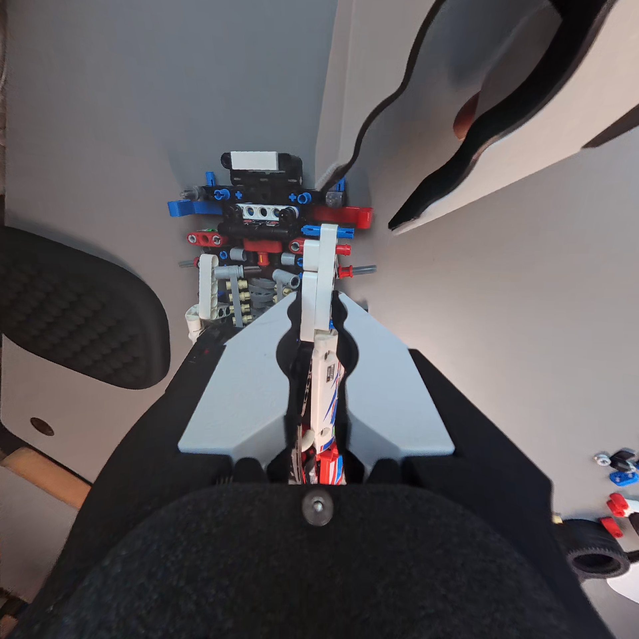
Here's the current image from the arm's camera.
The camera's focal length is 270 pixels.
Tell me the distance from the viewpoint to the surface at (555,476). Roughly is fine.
0.21 meters.

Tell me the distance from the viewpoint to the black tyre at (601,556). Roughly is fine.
0.22 meters.

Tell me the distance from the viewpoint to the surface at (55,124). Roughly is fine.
0.18 meters.

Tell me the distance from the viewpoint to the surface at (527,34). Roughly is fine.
0.09 meters.

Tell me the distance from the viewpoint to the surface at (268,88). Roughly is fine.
0.14 meters.

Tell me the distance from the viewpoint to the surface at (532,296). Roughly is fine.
0.16 meters.

